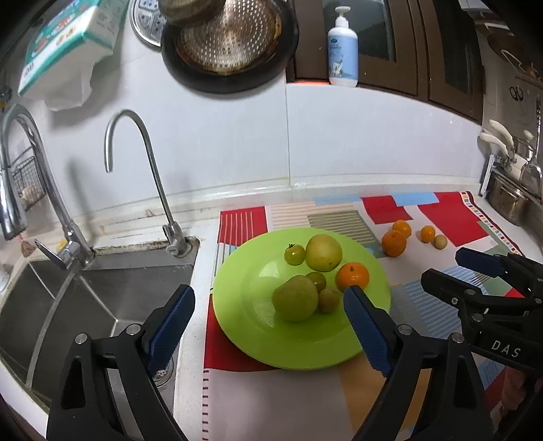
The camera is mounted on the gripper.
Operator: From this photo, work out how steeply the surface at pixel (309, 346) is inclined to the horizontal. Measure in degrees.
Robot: 20
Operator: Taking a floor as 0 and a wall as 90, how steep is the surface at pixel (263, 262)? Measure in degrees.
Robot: 13
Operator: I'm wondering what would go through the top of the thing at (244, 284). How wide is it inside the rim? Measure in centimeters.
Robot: 20.2
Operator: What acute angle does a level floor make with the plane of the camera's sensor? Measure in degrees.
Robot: 56
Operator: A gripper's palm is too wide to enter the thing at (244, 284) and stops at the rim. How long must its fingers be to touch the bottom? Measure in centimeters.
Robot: 1.6
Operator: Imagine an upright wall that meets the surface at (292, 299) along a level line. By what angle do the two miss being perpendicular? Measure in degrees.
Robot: 38
